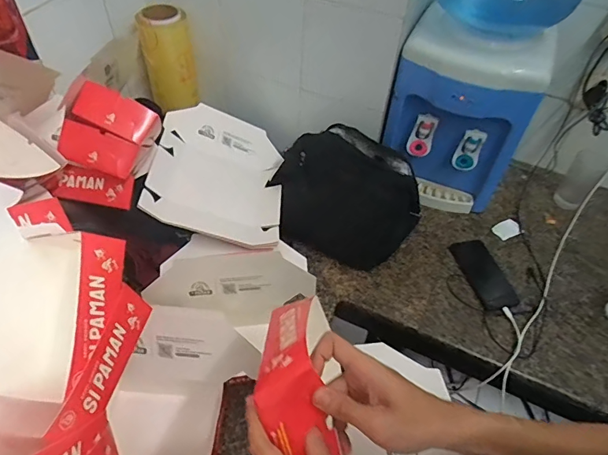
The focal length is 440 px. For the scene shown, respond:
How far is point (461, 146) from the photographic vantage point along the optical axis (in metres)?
0.910

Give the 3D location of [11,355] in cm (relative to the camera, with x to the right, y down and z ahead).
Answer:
(-33.4, 14.7, 50.0)

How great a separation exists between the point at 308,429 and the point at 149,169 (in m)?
0.629

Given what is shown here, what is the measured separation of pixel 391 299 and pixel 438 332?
0.106m

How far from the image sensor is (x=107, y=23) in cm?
92.3

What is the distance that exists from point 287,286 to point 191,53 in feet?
2.007

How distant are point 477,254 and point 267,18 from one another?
2.266 feet

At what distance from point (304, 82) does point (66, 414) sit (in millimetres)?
811

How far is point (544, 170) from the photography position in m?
1.098

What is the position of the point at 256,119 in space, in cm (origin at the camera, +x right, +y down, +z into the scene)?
(-12.2, -27.6, 112.0)

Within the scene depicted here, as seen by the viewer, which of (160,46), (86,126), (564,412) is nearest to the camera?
(86,126)

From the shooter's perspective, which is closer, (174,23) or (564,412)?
(564,412)

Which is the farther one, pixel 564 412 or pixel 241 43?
pixel 241 43

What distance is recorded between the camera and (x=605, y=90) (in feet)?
3.005

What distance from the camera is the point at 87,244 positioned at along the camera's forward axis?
1.557ft

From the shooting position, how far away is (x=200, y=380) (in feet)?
2.244

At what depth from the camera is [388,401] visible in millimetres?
372

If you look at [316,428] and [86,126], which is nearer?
[316,428]

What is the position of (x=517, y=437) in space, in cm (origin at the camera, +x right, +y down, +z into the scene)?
(18.7, 18.5, 38.4)

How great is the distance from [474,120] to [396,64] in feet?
0.612

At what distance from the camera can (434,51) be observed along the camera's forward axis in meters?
0.804

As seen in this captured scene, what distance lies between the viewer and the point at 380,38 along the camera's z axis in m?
0.849

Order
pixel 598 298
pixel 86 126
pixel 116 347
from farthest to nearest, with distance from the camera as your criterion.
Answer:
pixel 598 298 → pixel 86 126 → pixel 116 347
